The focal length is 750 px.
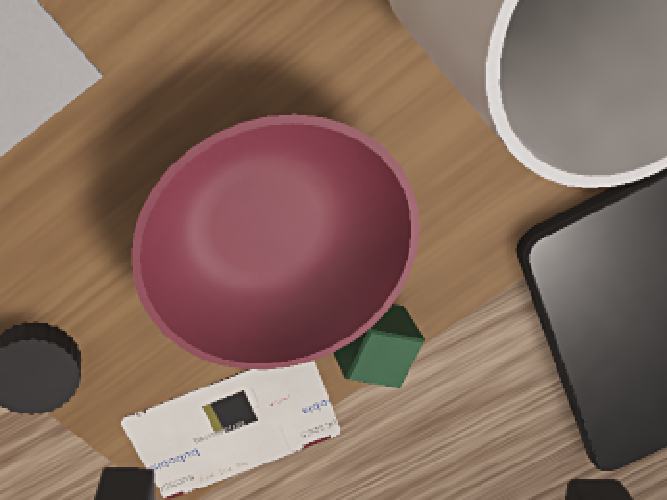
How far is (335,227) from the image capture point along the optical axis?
0.945 ft

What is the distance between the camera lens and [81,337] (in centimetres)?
28.7

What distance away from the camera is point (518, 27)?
0.25 m

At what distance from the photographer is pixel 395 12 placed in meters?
0.25

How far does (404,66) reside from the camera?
0.874ft

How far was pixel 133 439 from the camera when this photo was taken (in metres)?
0.32

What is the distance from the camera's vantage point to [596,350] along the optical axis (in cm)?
35.3
